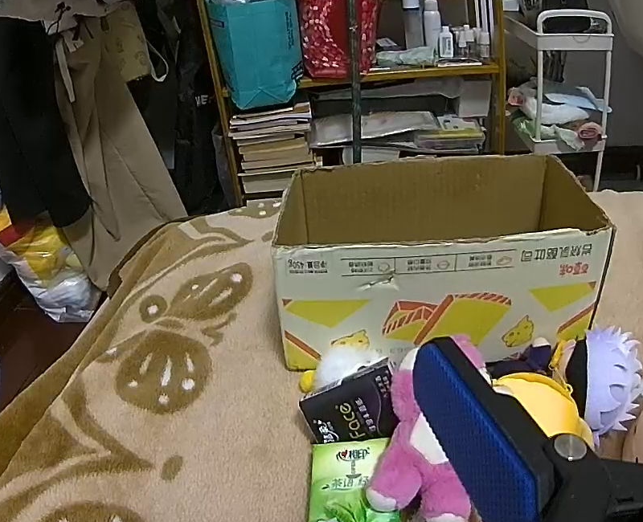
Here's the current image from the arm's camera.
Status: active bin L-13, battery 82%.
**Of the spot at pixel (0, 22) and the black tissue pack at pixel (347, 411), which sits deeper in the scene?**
The spot at pixel (0, 22)

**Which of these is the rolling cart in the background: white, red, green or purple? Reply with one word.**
White

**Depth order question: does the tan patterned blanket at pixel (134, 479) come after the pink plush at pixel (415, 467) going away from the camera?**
Yes

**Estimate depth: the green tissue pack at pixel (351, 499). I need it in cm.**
~26.4cm

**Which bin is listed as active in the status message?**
Bin L-13

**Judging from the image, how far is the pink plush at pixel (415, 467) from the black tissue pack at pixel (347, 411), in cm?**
~6.8cm

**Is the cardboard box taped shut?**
No, its top is open.

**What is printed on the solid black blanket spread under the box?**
The blanket is tan, with brown floral shapes.

